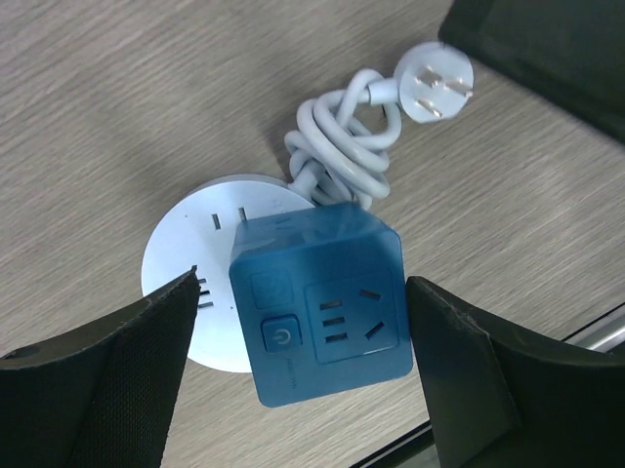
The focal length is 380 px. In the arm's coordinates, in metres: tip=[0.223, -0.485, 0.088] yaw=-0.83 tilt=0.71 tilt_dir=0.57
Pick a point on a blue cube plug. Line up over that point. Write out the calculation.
Blue cube plug: at (317, 272)
Where the gripper would land: (304, 283)
Error right in the picture ≈ 0.002 m
Error up in the picture ≈ 0.009 m
Picture right, in the arm's axes = (cos(yaw), sin(yaw)) = (cos(-0.83), sin(-0.83)) = (0.675, -0.738)
Picture up, in the arm's axes = (-sin(yaw), cos(yaw)) = (0.738, 0.675)
Move = error right × picture right + error up × picture up = 0.002 × (0.675, -0.738) + 0.009 × (0.738, 0.675) = (0.008, 0.005) m
Target = tip + move = (0.223, -0.485) + (0.008, 0.005) = (0.231, -0.480) m
Distance to move = √(0.008² + 0.005²) = 0.009 m
Lined up before moving (within 0.02 m)? 0.009 < 0.02, so yes
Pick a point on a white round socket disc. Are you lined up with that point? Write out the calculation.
White round socket disc: at (193, 234)
Where the gripper would land: (304, 283)
Error right in the picture ≈ -0.047 m
Error up in the picture ≈ 0.012 m
Picture right, in the arm's axes = (cos(yaw), sin(yaw)) = (cos(-0.83), sin(-0.83)) = (0.675, -0.738)
Picture up, in the arm's axes = (-sin(yaw), cos(yaw)) = (0.738, 0.675)
Move = error right × picture right + error up × picture up = -0.047 × (0.675, -0.738) + 0.012 × (0.738, 0.675) = (-0.023, 0.043) m
Target = tip + move = (0.223, -0.485) + (-0.023, 0.043) = (0.200, -0.442) m
Distance to move = √((-0.023)² + 0.043²) = 0.049 m
Lined up (within 0.02 m)? 0.049 ≥ 0.02, so no
